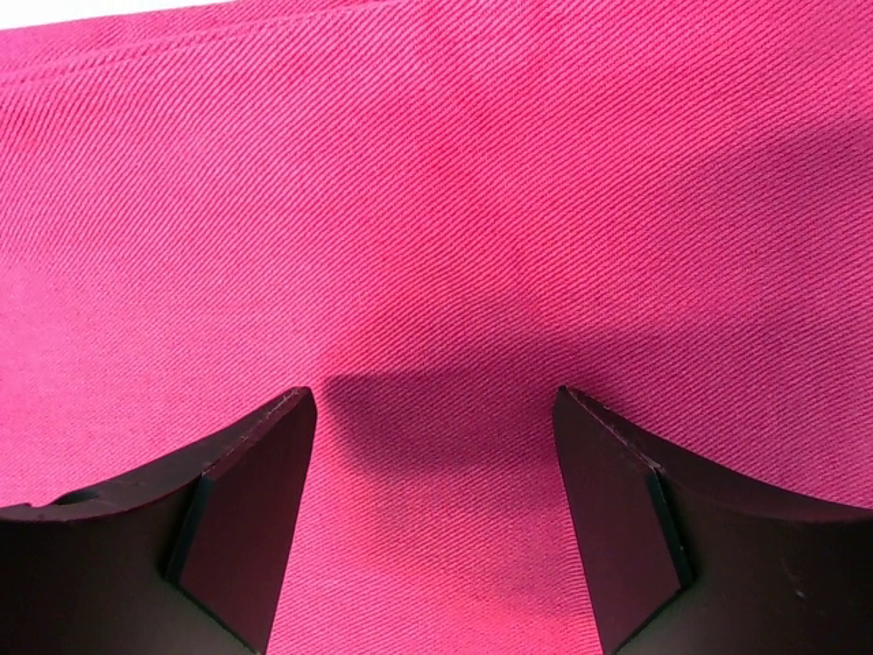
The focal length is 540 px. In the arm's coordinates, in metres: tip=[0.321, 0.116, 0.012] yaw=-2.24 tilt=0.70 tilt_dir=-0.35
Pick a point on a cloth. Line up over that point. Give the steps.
Cloth: pixel (431, 212)
Going straight down, the gripper lands at: (434, 397)
Error right in the image ~ 0.000 m
Error up in the image ~ 0.051 m
Image right, in the arm's axes = (cos(yaw), sin(yaw)) = (cos(-2.24), sin(-2.24)) = (-0.620, -0.784)
Image up, in the arm's axes = (-sin(yaw), cos(yaw)) = (0.784, -0.620)
Move = error right * image right + error up * image up = 0.000 * (-0.620, -0.784) + 0.051 * (0.784, -0.620) = (0.040, -0.032) m
New position = tip + move = (0.321, 0.116) + (0.040, -0.032) = (0.361, 0.084) m
Distance to move = sqrt(0.040**2 + (-0.032)**2) = 0.051 m
Lined up before the move (within 0.02 m)? 0.051 >= 0.02, so no
